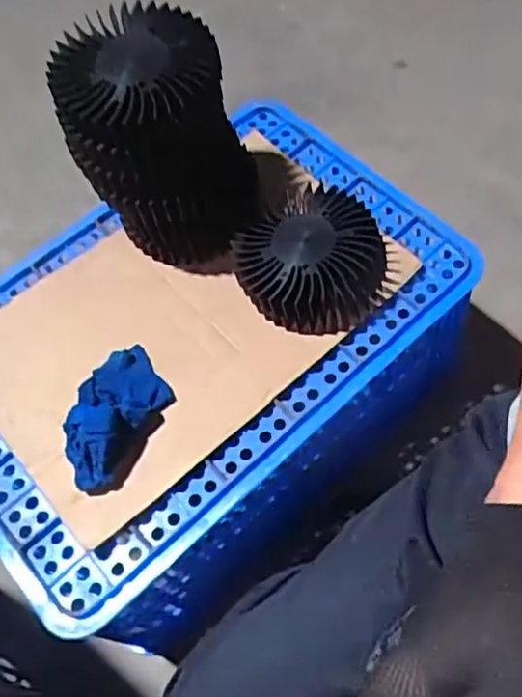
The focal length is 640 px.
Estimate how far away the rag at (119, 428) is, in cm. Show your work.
Edges: (151, 363), (74, 482)
True span ≈ 14.3 cm
Apparent span = sqrt((151 - 74)^2 + (482 - 363)^2) = 142 px
Depth = focal length * true span / apparent span = 640 * 14.3 / 142 = 64.5 cm
